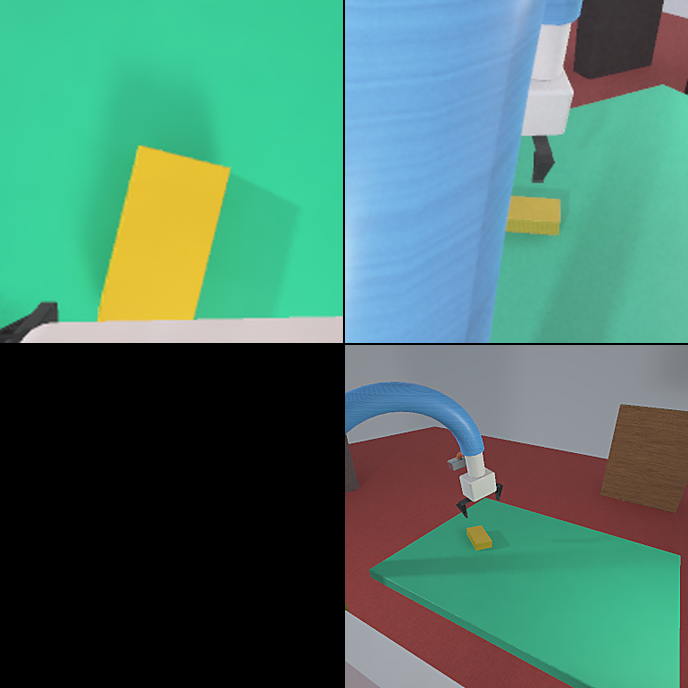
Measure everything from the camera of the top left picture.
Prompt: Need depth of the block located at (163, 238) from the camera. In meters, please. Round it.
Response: About 0.21 meters.

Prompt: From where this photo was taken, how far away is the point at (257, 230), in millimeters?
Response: 237 millimeters.

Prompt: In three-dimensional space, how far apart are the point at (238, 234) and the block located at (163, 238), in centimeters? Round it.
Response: roughly 5 centimeters

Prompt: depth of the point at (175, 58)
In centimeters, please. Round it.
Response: 23 centimeters, roughly.

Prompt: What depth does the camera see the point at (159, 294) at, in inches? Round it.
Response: I'd estimate 8 inches.

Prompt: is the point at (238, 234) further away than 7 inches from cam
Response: yes

